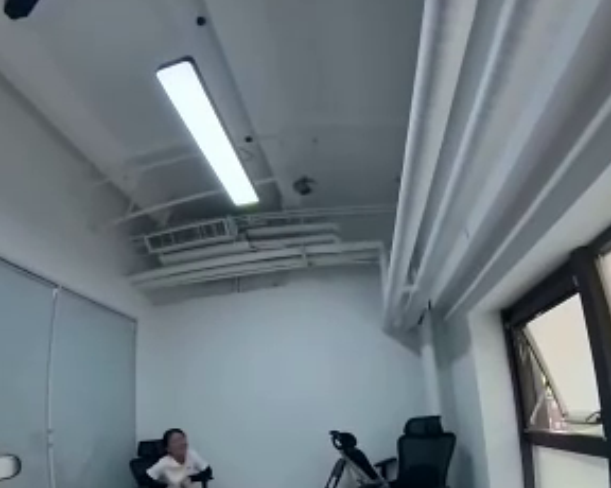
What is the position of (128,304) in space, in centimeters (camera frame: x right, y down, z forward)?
(-194.9, 55.0, 338.6)

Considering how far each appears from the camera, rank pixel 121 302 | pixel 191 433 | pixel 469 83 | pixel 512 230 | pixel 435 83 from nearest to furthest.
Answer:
pixel 435 83
pixel 512 230
pixel 469 83
pixel 191 433
pixel 121 302

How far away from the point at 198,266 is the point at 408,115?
2347 mm

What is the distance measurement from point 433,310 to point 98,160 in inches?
130.69

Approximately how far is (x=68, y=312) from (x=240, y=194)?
1843mm

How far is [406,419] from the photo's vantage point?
261.1 centimetres

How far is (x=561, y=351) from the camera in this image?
1.451 m

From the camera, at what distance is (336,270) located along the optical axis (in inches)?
138.39

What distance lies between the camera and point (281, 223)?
11.139 feet

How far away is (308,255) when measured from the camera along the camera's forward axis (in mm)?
3242

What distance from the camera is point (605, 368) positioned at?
894mm

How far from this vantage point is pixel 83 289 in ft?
9.320

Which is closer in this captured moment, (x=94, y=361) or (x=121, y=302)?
(x=94, y=361)

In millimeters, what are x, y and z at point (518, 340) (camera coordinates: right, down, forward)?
(1421, 563, 1786)

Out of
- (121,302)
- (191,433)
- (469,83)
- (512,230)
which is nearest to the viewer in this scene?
(512,230)

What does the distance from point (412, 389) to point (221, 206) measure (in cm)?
271.8

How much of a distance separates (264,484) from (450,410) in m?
1.998

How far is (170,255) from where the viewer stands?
3313 millimetres

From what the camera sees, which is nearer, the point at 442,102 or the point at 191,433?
the point at 442,102

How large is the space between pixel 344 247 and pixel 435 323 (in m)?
1.128

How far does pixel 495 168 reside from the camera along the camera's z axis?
43.40 inches

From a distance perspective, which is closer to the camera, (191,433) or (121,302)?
(191,433)

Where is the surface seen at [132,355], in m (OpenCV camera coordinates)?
(-1.920, 1.079, 3.234)
